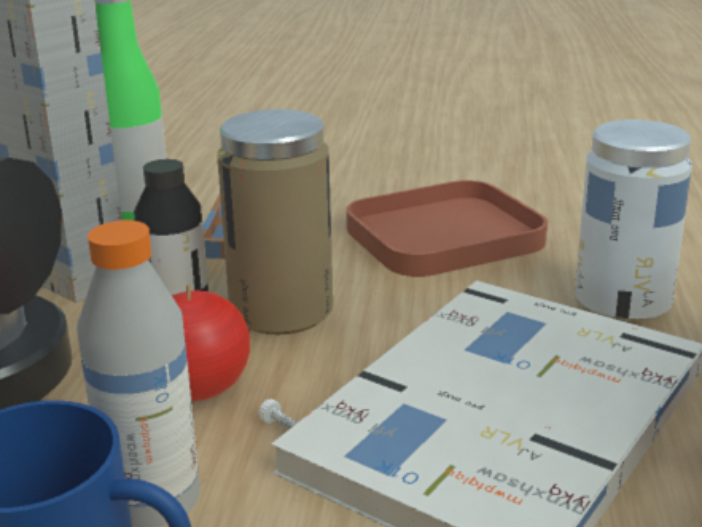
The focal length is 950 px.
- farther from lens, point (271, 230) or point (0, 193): point (271, 230)
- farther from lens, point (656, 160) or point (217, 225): point (217, 225)
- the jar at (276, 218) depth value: 650 mm
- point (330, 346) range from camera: 681 mm
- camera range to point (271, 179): 637 mm
